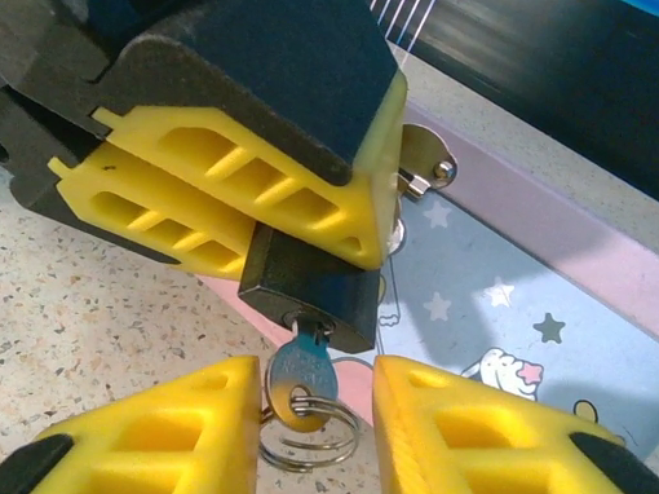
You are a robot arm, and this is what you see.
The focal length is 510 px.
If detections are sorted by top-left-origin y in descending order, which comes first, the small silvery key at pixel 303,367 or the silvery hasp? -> the small silvery key
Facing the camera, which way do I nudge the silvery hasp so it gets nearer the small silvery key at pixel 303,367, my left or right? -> right
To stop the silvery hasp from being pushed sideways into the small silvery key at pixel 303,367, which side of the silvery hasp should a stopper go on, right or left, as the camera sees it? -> left
